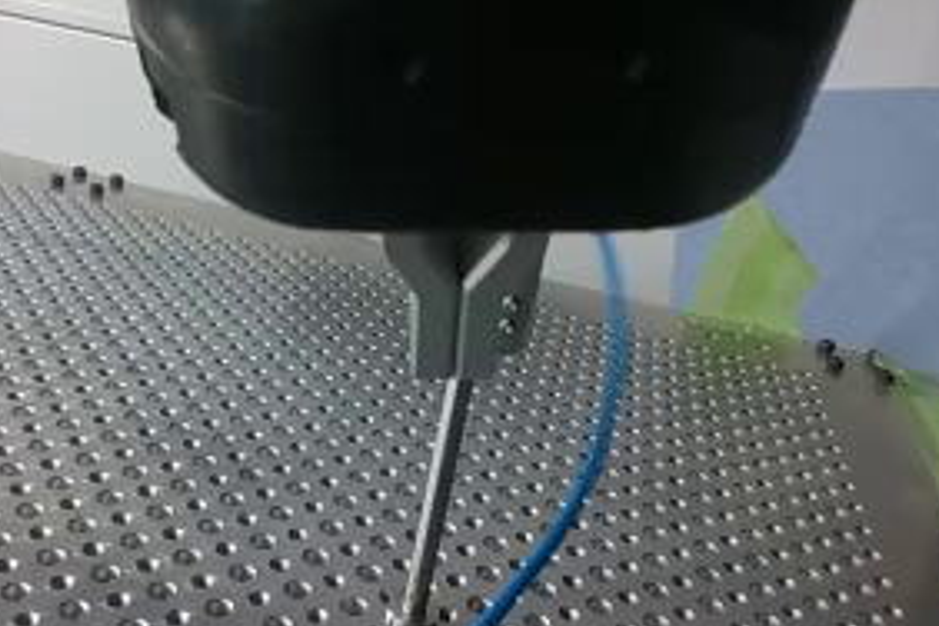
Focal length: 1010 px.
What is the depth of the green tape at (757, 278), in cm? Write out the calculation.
Physical size: about 6.8 cm
Edge pixels: (713, 253), (812, 282)
Size in the image = sqrt((812 - 713)^2 + (282 - 253)^2) = 103 px
Depth = focal length * physical size / size in the image = 1010 * 6.8 / 103 = 66.7 cm
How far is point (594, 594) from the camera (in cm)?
36.5
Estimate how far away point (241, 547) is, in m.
0.358
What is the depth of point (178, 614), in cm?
32.2
